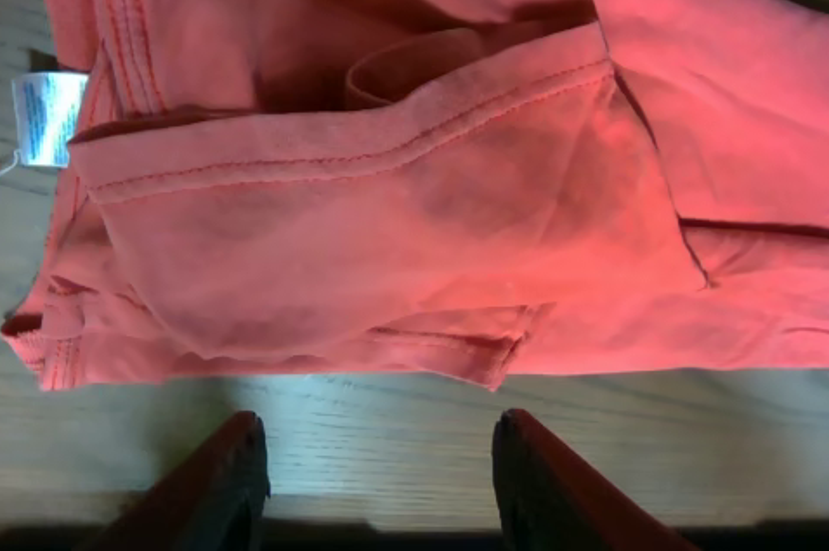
[request] In the tool frame, what's the up-or-down component of the offset to the small white label from the tool axis?
[A] 3.7 centimeters down [B] 3.7 centimeters up
[reply] [B]
[request] sideways offset the small white label vs gripper
[A] 10.3 centimeters to the right [B] 10.3 centimeters to the left
[reply] [B]
[request] Teleop check — nudging the hand 7 centimeters forward, would it still be short of the small white label?
[A] No [B] Yes
[reply] [B]
